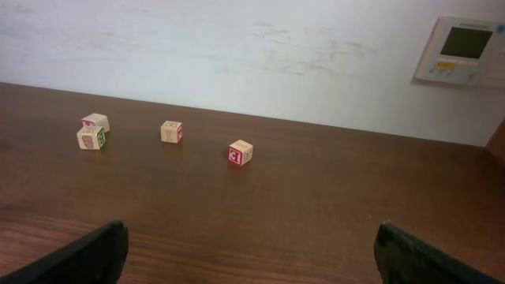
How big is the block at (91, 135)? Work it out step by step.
Actual span ≈ 3.8 cm
Opposite edges: (91, 126), (91, 149)
Span in the image = 149 − 126 = 23 px
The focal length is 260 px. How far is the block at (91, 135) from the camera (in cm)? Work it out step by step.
Depth = focal length × actual span ÷ span in the image = 260 × 3.8 ÷ 23 = 43.0 cm
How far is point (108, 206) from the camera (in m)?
0.327
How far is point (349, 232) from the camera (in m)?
0.333
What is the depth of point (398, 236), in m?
0.082
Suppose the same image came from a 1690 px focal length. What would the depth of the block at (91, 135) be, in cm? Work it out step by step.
Depth = focal length × actual span ÷ span in the image = 1690 × 3.8 ÷ 23 = 279.2 cm
